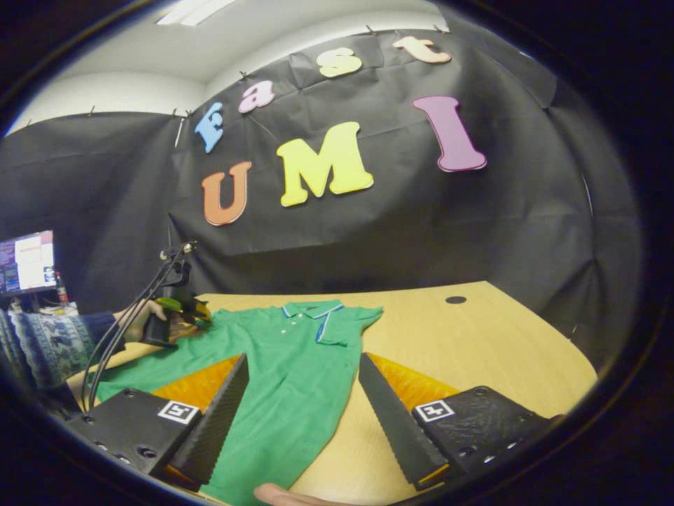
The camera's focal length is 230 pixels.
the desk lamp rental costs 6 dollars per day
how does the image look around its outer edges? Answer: dark, with fisheye distortion
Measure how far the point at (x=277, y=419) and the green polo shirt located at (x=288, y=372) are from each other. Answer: 109 mm
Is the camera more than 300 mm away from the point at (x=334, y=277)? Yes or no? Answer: yes
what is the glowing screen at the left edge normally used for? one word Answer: viewing
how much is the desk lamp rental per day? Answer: it costs 6 dollars per day.
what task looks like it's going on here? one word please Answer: folding
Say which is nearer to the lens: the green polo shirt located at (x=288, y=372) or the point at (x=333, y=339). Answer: the green polo shirt located at (x=288, y=372)
